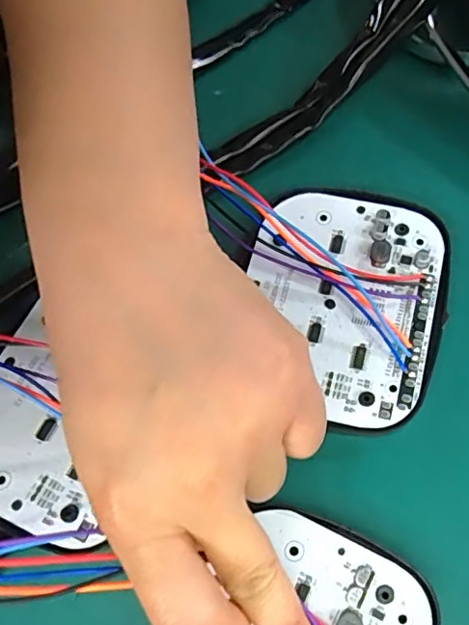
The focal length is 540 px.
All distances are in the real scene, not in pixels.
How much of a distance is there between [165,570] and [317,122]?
21.5 cm

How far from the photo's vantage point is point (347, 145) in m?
0.264

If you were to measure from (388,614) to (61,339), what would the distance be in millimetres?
145

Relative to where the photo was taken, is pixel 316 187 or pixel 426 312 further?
pixel 316 187

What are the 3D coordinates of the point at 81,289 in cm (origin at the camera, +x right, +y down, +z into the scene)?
(-4.5, -0.6, 17.6)

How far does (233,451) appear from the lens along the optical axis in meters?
0.148

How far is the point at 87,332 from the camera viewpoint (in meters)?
0.173

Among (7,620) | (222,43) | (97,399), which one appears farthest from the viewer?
(222,43)

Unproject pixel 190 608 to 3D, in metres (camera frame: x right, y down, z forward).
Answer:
(-0.011, 0.082, 0.145)

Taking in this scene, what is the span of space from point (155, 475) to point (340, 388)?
92 mm

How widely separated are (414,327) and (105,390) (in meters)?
0.128

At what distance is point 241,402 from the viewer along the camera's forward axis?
0.151m

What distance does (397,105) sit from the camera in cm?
26.6

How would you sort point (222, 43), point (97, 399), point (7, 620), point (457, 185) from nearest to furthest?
1. point (97, 399)
2. point (7, 620)
3. point (457, 185)
4. point (222, 43)

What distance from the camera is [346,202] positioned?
24.9 centimetres

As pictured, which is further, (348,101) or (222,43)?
(222,43)

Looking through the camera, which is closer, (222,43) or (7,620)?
(7,620)

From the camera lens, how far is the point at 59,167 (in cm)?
18.4

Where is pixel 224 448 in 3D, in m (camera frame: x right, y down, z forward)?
(-0.002, 0.038, 0.147)

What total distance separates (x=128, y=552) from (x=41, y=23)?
6.45 inches

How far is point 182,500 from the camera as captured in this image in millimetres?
147

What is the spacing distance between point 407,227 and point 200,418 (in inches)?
5.57

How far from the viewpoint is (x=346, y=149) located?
26.3 cm
